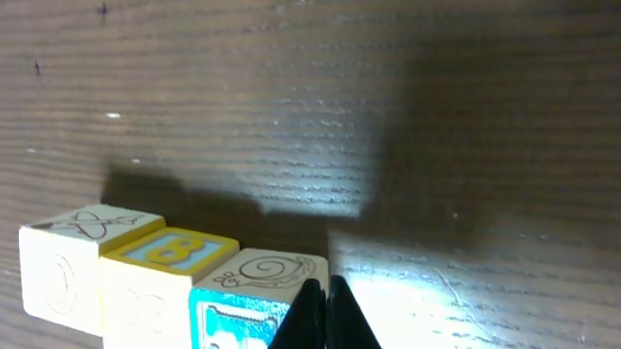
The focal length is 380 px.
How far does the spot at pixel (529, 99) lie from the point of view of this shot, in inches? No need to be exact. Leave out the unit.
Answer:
4
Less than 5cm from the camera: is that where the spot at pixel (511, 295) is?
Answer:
no
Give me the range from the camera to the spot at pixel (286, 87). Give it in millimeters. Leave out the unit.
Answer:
114
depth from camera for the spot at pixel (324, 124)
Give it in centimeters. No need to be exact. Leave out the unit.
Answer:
11
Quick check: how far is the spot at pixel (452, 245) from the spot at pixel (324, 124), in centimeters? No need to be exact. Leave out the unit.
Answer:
5
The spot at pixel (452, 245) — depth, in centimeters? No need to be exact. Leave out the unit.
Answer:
11
